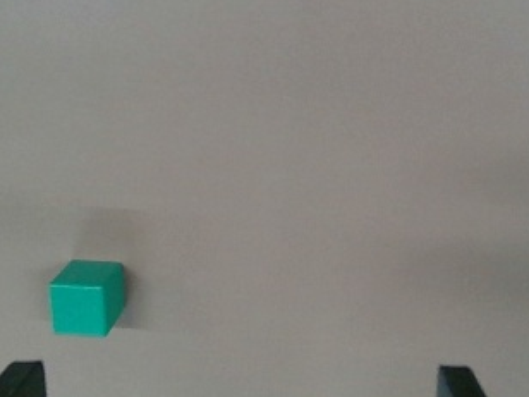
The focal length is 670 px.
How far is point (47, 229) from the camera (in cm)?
61.0
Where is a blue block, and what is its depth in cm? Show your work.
Position in the image: (88, 291)
Opposite edges: (50, 298), (124, 298)
Size in the image = 124 - 50 = 74 px
Real size ≈ 6.4 cm
Distance from the camera = focal length * real size / size in the image = 670 * 6.4 / 74 = 57.9 cm
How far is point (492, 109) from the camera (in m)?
0.55
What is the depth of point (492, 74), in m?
0.55
